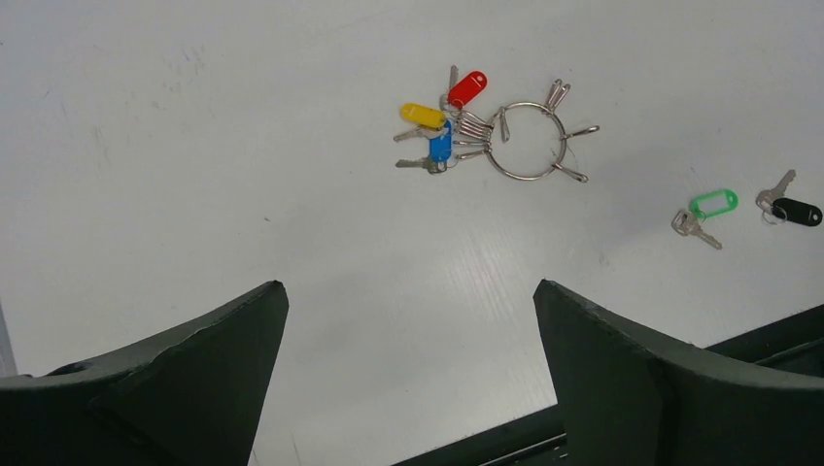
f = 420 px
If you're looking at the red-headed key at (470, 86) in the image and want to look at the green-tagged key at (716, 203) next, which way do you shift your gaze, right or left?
right
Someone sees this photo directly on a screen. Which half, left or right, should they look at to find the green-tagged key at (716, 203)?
right
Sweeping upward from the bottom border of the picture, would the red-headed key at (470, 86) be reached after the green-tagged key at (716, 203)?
yes
